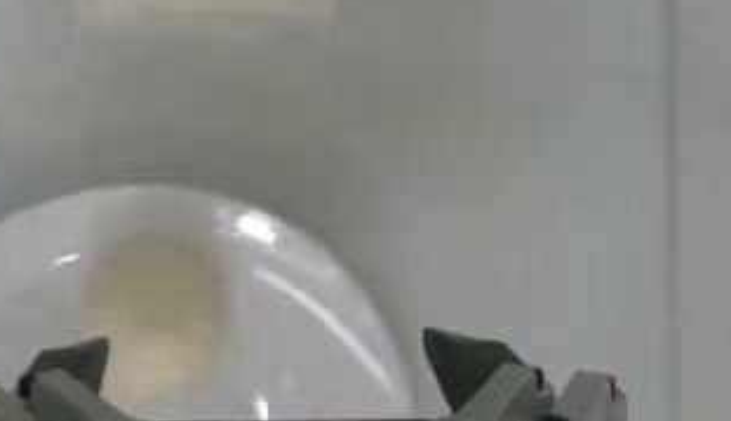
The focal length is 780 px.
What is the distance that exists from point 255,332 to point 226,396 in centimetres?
3.9

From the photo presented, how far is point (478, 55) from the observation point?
489 millimetres

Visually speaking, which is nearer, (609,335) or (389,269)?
(389,269)

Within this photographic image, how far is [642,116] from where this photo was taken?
0.53 m

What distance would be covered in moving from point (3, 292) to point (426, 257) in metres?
0.24

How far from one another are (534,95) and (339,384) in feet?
0.70

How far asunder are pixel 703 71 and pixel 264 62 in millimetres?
274

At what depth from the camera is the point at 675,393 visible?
540 mm

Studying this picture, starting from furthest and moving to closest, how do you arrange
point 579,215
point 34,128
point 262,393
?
point 579,215 > point 262,393 > point 34,128

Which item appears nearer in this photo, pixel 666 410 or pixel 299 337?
pixel 299 337

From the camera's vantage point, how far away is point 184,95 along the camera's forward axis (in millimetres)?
430

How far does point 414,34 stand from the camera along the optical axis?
1.559 ft

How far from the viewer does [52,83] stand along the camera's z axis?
40.4 cm

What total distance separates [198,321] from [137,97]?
0.427 feet

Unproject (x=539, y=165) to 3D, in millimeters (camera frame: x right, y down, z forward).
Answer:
(105, -28, 504)

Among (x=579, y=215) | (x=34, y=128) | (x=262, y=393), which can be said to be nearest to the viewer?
(x=34, y=128)

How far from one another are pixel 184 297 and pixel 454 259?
16.7cm

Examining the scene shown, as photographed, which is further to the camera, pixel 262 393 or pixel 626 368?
pixel 626 368

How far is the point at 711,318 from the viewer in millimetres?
513

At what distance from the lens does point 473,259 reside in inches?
19.37

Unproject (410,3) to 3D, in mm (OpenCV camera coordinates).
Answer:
(25, -125, 474)

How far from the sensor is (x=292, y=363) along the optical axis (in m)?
0.45

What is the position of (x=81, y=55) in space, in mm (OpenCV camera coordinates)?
(-158, -86, 409)
